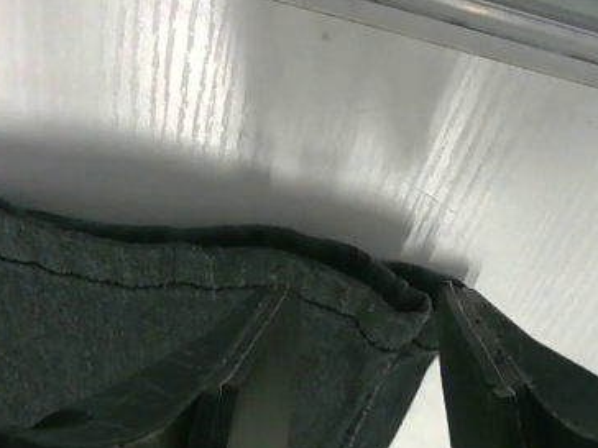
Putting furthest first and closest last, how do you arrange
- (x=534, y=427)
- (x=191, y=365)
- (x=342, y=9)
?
(x=342, y=9) > (x=191, y=365) > (x=534, y=427)

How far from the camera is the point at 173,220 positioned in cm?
18.0

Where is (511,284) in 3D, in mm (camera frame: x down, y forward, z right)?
(18, 191, 65)

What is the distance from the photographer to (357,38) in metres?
0.148

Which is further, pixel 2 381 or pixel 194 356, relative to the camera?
pixel 2 381

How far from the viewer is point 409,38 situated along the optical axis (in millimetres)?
148

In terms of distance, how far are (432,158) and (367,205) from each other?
0.022 metres

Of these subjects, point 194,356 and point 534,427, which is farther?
point 194,356

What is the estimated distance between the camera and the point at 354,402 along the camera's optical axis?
20.3cm

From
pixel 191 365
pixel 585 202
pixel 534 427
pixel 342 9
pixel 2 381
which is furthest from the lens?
pixel 2 381

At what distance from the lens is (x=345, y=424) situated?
210mm

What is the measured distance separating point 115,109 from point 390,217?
0.076 metres

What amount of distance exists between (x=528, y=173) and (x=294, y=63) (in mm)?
69

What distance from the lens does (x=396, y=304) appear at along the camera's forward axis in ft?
0.580

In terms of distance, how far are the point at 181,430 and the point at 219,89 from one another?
104mm

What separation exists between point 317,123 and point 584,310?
0.107m

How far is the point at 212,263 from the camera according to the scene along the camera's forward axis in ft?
0.561

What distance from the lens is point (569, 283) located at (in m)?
0.190

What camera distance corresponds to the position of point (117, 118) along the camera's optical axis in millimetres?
163

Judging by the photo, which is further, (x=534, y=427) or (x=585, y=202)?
(x=585, y=202)

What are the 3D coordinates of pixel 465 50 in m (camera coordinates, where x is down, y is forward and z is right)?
(-0.042, 0.150, 0.040)

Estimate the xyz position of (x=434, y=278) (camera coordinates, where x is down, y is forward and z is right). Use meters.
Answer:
(0.016, 0.188, 0.040)
